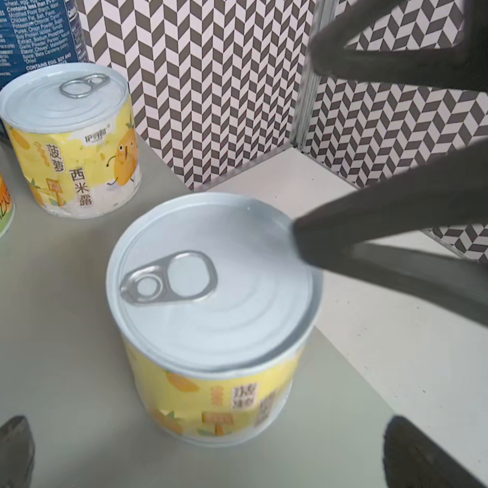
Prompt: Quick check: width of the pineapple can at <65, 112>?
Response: 2.8 in or so.

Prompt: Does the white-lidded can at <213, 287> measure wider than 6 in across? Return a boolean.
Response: false

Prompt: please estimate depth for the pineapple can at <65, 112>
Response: The depth is 7.8 in.

